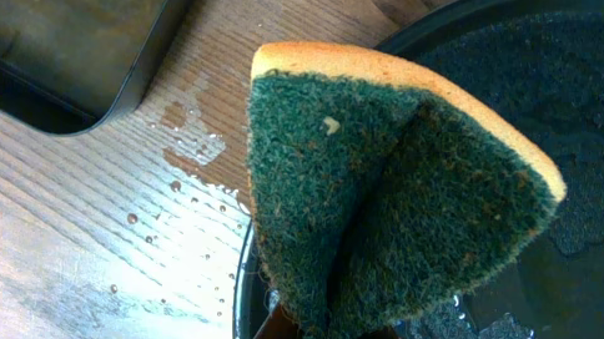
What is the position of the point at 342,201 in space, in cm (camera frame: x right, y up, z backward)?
(0.7, -0.5, -6.9)

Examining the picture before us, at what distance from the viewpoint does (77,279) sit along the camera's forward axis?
22.7cm

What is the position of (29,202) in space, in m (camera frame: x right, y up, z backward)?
(-0.145, -0.017, -0.223)

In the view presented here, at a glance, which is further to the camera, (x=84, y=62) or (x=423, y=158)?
(x=84, y=62)

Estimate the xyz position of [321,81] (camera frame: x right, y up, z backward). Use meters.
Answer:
(0.003, 0.013, -0.060)

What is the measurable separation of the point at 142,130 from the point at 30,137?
59 mm

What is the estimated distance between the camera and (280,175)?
65 millimetres

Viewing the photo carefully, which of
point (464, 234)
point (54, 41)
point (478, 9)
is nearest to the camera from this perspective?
point (464, 234)

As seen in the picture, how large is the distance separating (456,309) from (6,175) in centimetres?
25.2

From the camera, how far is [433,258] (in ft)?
0.198

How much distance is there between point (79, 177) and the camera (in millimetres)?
221

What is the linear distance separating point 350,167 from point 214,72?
16.3 centimetres

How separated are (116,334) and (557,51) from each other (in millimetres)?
282

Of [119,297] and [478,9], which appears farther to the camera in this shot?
[119,297]

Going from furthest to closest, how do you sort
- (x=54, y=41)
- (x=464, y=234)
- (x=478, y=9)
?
(x=54, y=41), (x=478, y=9), (x=464, y=234)

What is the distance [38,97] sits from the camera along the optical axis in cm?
20.5

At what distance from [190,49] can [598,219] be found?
23.9 cm

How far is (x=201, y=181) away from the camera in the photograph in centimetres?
21.9

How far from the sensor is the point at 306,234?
0.069m

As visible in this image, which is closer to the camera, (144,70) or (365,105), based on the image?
(365,105)

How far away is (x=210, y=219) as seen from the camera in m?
0.221

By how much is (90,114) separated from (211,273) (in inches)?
4.11

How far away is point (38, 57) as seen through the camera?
21.0cm
